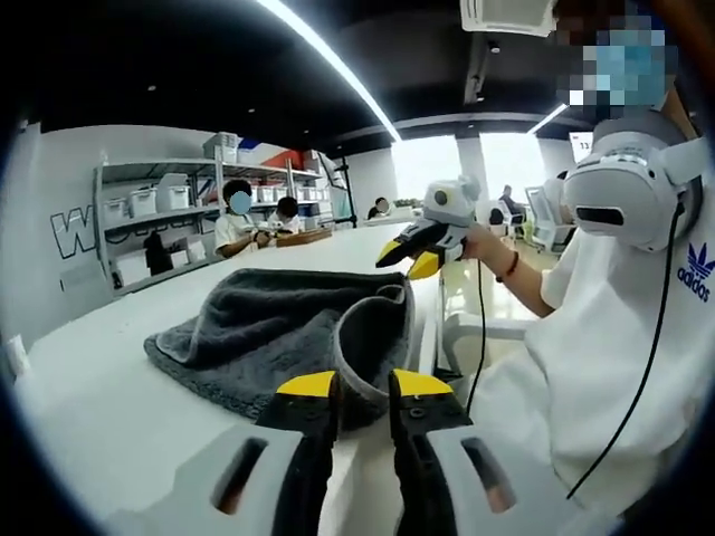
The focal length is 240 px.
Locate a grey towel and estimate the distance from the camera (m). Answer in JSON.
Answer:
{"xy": [263, 335], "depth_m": 0.229}

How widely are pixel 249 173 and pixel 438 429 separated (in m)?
3.73

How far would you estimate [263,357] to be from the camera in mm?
200

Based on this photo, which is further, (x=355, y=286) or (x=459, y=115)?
(x=459, y=115)

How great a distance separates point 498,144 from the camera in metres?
4.69

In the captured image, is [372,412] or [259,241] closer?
[372,412]

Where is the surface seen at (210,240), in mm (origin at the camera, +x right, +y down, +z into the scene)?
(-1359, -233, 1814)

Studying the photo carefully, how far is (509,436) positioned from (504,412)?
34mm

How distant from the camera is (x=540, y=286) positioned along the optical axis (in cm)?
33.8

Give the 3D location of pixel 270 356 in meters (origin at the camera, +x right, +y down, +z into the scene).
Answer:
(-0.086, 0.086, 0.202)

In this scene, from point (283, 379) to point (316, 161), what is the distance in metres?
5.48

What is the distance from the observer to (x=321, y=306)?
272 millimetres

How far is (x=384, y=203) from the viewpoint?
5039 mm

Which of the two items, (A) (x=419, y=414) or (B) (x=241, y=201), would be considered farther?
(B) (x=241, y=201)

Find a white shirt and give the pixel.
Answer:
(626, 335)

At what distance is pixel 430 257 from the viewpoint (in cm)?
28.8

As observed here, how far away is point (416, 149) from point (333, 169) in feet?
13.95

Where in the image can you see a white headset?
(626,195)

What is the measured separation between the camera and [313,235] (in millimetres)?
1406

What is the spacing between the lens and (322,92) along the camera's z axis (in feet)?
9.10

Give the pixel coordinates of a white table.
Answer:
(101, 424)
